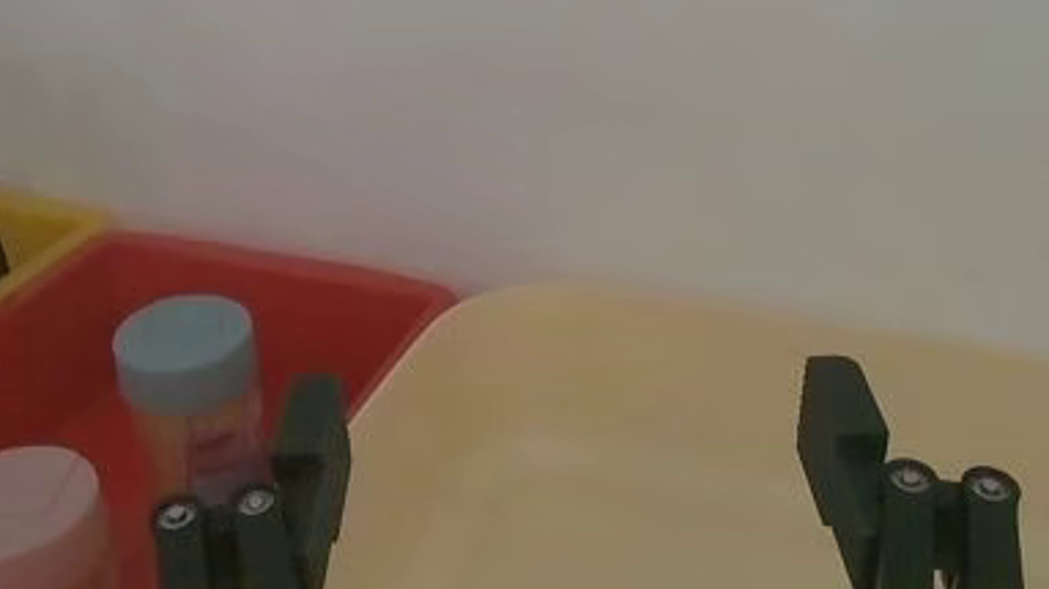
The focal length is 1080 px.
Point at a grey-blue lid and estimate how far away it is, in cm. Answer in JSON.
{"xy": [182, 349], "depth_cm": 38.2}
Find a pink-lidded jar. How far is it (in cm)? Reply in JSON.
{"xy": [12, 532], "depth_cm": 29.9}
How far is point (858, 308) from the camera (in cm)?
40.7
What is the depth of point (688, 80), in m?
0.398
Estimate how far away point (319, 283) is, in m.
0.456
